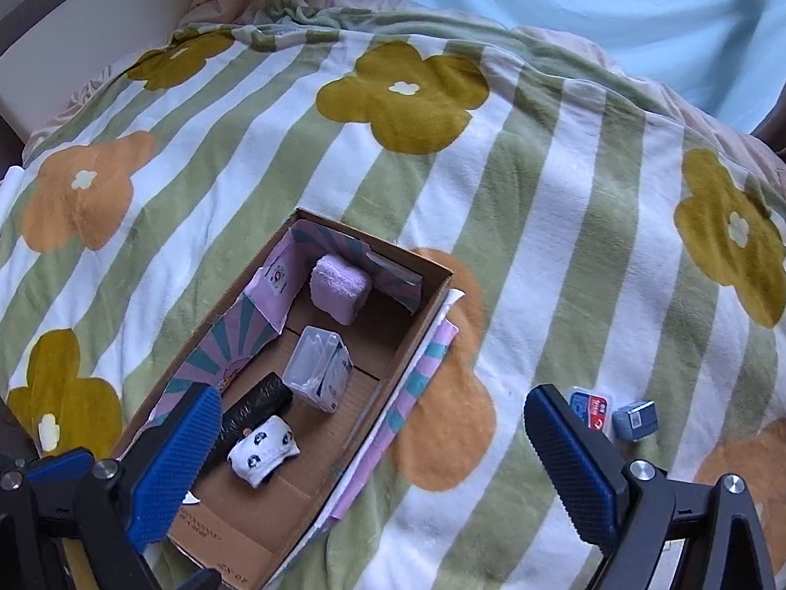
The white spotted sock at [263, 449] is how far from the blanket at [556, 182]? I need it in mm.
430 mm
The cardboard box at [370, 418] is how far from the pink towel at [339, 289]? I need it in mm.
130 mm
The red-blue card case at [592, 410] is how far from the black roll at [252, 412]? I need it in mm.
331 mm
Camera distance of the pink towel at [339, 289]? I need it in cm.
34.6 cm
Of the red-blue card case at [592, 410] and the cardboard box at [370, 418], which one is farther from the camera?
The red-blue card case
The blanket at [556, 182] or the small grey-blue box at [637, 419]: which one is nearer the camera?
The small grey-blue box
